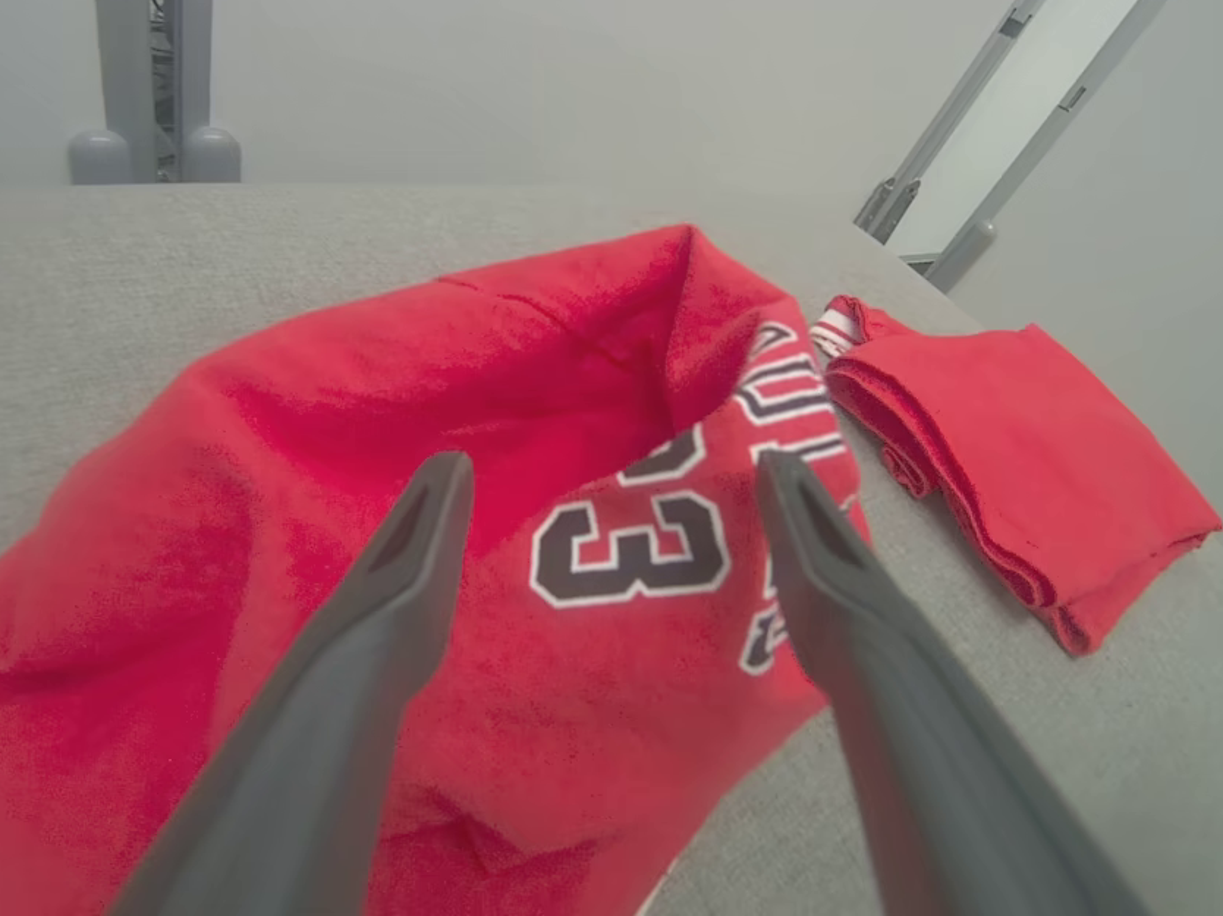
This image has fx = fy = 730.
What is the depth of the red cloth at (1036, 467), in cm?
33.8
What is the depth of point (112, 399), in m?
0.20
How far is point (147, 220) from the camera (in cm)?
27.3
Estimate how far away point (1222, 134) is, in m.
0.82
